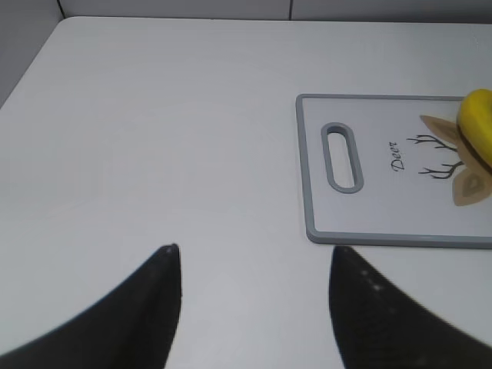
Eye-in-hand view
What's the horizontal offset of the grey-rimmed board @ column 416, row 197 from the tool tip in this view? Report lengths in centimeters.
The lateral shift required before the jaws line up with the grey-rimmed board @ column 416, row 197 is 17.7 cm right.
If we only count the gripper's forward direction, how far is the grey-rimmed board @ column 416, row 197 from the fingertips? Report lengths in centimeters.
The remaining forward travel before the fingers are even with the grey-rimmed board @ column 416, row 197 is 27.3 cm.
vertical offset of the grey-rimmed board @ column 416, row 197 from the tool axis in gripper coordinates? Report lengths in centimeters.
The up/down offset of the grey-rimmed board @ column 416, row 197 from the tool axis, in the gripper's frame, is 9.6 cm down.
